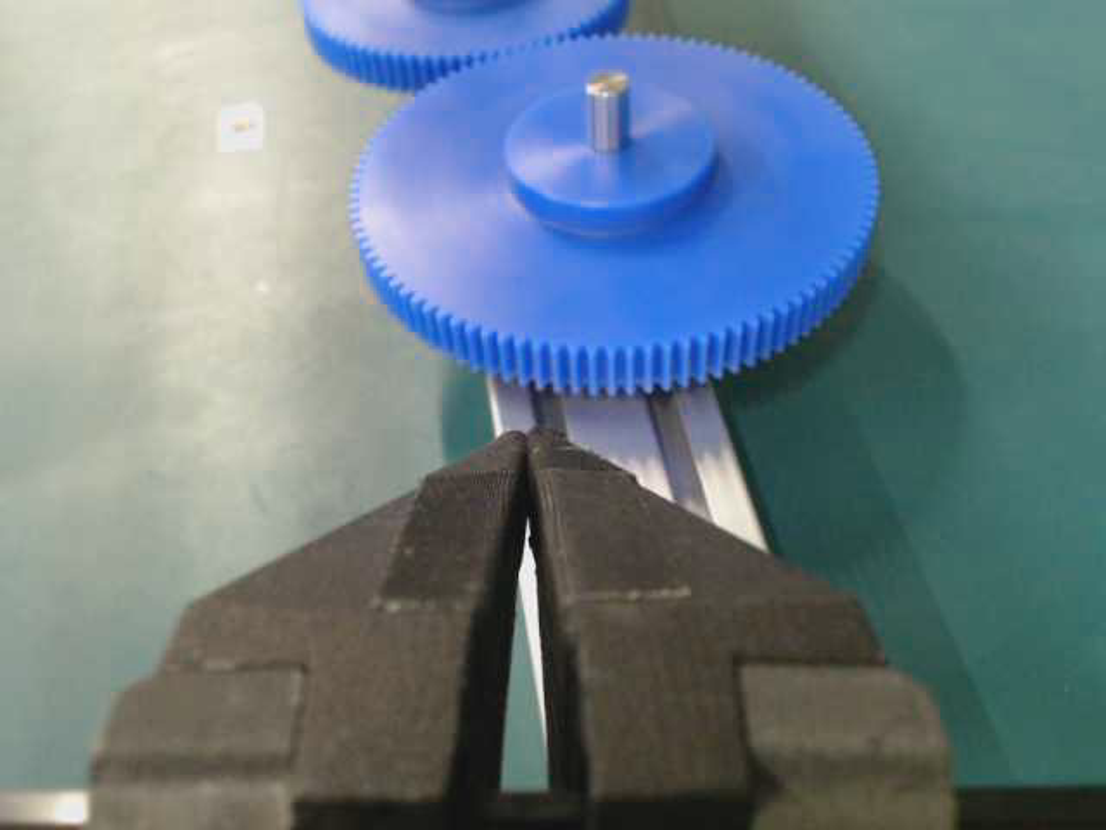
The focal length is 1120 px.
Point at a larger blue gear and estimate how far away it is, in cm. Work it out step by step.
Location: (685, 301)
Edge pixels: (355, 228), (876, 202)
Apparent size = √((876 - 355)² + (228 - 202)²) = 522 px
Actual size ≈ 14.3 cm
Depth = focal length · actual size / apparent size = 1120 · 14.3 / 522 = 30.7 cm
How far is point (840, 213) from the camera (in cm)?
30.2
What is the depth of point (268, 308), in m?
0.37
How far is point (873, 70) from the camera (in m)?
0.44
